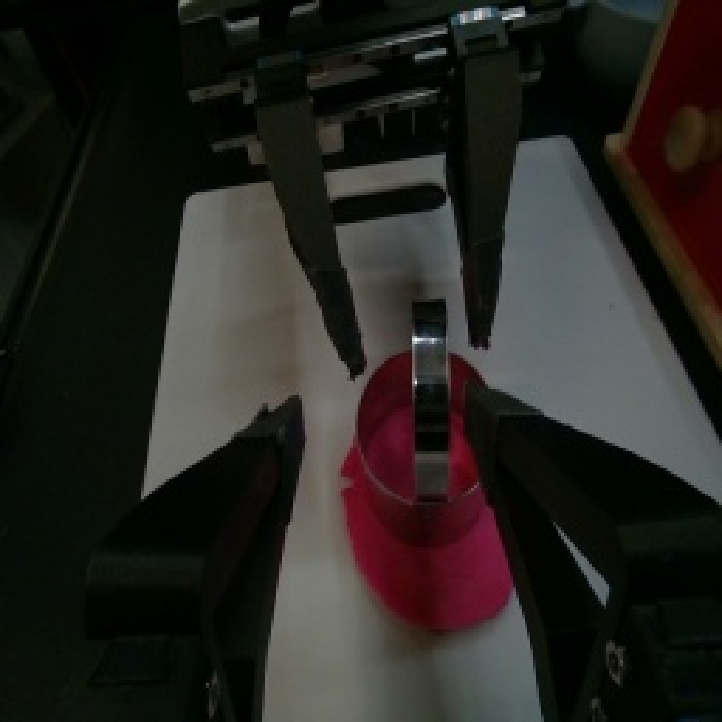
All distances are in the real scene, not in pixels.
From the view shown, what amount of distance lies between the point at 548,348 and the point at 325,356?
0.401 feet

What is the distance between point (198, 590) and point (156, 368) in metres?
0.209

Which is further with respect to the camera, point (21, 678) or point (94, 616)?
point (21, 678)

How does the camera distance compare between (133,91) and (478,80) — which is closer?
(478,80)

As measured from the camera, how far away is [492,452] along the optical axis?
4.87 inches

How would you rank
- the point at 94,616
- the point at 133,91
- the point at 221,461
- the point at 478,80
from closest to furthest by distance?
the point at 94,616
the point at 221,461
the point at 478,80
the point at 133,91

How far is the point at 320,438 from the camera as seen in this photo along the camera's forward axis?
22.6cm

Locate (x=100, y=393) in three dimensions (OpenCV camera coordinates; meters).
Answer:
(-0.148, 0.014, 0.250)

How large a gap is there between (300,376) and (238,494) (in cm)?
15.8

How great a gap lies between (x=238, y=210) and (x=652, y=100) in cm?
26.7

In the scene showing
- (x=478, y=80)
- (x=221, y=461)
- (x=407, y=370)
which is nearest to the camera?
(x=221, y=461)

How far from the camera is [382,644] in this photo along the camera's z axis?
0.179 meters

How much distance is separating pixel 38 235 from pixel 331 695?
31.2cm

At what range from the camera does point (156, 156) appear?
35.9 cm

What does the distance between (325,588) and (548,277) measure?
7.25 inches

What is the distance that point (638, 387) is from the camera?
22.3cm

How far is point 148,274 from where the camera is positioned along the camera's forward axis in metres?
0.295

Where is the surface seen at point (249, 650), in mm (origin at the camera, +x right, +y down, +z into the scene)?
(-25, 50, 101)

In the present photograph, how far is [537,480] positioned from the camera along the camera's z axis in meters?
0.097

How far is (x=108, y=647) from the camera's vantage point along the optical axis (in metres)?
0.070

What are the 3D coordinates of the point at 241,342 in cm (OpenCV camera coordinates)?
(-6.9, -0.8, 25.9)

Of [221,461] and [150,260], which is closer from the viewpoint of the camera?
[221,461]

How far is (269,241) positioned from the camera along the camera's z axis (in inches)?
11.78
